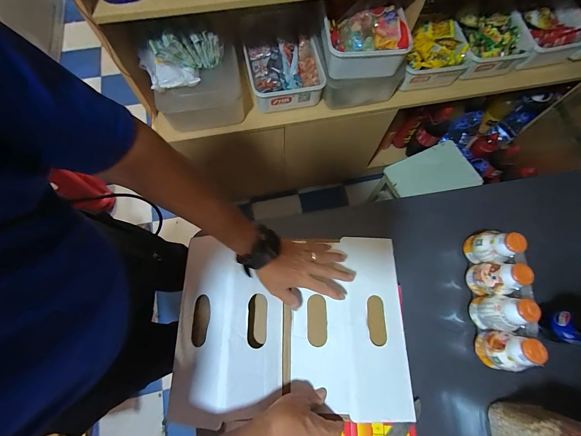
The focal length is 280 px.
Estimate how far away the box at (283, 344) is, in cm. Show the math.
Opposite edges: (176, 338), (405, 338)
Physical size ~ 40.4 cm
Apparent size = 405 - 176 = 229 px
Distance = focal length * physical size / apparent size = 280 * 40.4 / 229 = 49.4 cm
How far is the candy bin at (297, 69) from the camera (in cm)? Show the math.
Opposite edges: (249, 81), (323, 67)
Physical size ~ 24.5 cm
Apparent size = sqrt((323 - 249)**2 + (81 - 67)**2) = 75 px
Distance = focal length * physical size / apparent size = 280 * 24.5 / 75 = 91.5 cm
